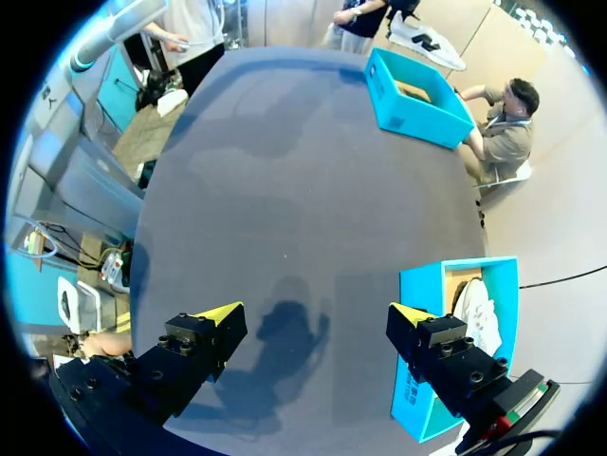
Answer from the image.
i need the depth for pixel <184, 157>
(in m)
approximately 0.422 metres
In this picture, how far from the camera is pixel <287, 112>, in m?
approximately 0.491 metres
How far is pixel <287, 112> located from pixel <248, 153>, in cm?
approximately 17.8 centimetres
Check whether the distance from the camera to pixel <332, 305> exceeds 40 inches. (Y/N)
N
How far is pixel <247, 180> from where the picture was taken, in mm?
approximately 422 millimetres
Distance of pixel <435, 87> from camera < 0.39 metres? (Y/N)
N
